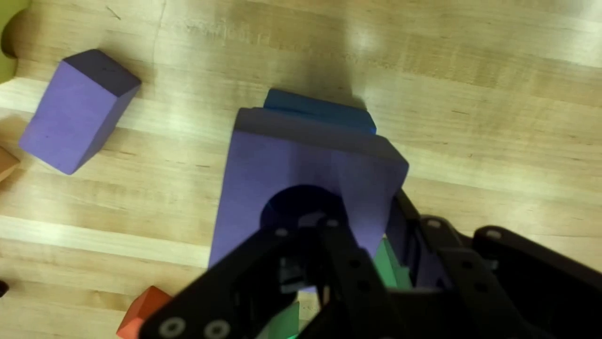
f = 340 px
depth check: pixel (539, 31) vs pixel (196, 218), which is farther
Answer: pixel (196, 218)
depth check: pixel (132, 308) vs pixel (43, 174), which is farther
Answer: pixel (132, 308)
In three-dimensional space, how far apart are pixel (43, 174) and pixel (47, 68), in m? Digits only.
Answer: 0.092
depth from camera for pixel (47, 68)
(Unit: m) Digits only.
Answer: 0.243
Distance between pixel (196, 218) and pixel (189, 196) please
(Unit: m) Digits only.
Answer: 0.023
